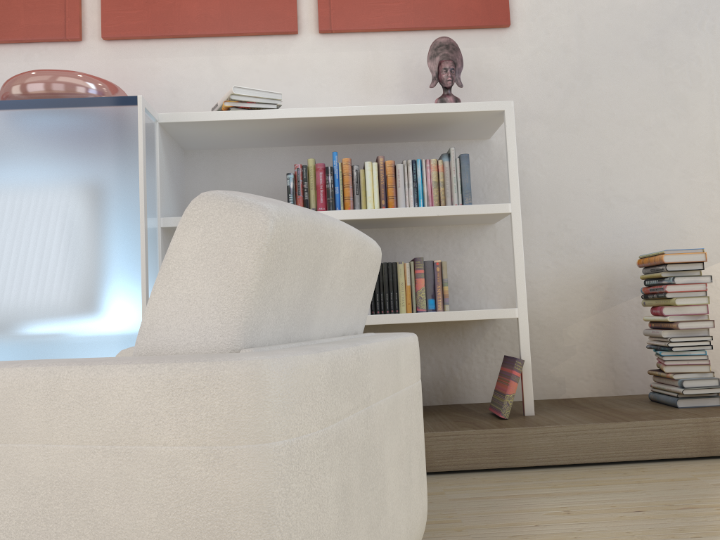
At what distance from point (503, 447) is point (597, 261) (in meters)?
1.27

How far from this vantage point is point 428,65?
3022mm

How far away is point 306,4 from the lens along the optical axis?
10.7 feet

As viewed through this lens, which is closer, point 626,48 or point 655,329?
point 655,329

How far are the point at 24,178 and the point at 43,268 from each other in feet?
1.21

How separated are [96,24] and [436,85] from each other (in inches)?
70.5

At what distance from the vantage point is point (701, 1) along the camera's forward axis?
3343 millimetres

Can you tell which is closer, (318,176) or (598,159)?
(318,176)

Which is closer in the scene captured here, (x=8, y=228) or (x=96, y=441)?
(x=96, y=441)

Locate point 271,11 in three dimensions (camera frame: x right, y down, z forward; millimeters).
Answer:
(-460, -1337, 3227)

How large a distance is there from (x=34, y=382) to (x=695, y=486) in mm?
2089

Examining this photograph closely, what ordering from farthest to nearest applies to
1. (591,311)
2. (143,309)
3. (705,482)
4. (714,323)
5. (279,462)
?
1. (591,311)
2. (714,323)
3. (143,309)
4. (705,482)
5. (279,462)

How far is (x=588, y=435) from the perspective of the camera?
8.01 ft

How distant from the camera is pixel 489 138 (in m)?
3.23

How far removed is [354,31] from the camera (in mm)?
3259

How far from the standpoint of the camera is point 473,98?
3.26 meters

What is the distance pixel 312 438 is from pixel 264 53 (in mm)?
2771

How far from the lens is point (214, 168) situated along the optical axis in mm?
3193

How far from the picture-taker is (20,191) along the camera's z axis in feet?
8.13

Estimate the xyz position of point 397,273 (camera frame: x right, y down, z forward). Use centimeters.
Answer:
(17, 1, 279)

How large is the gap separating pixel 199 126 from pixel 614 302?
2227 millimetres

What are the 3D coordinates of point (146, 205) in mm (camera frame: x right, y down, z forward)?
(-862, -260, 2518)

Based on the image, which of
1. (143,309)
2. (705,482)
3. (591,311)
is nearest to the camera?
(705,482)
